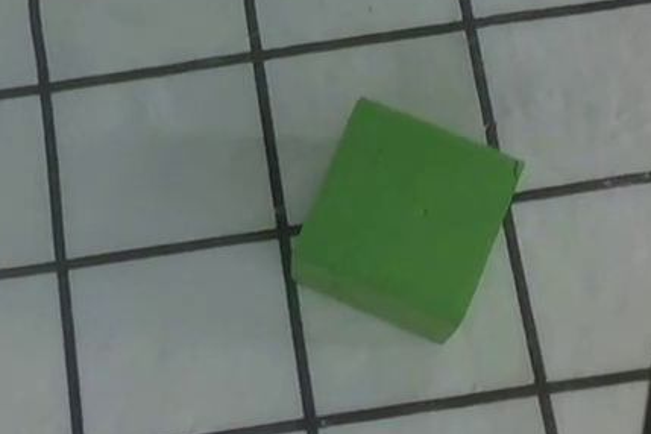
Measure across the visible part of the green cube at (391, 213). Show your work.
Physical span ≈ 3.5 cm
Opposite edges: (321, 183), (489, 256)
Apparent span = √((489 − 321)² + (256 − 183)²) = 183 px
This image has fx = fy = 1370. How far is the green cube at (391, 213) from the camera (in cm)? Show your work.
Depth = focal length × physical span ÷ apparent span = 1370 × 3.5 ÷ 183 = 26.2 cm
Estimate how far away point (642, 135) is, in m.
0.30
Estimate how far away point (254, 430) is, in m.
0.28
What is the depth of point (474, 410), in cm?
28.3
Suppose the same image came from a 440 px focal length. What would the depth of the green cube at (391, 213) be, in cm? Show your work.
Depth = focal length × physical span ÷ apparent span = 440 × 3.5 ÷ 183 = 8.4 cm
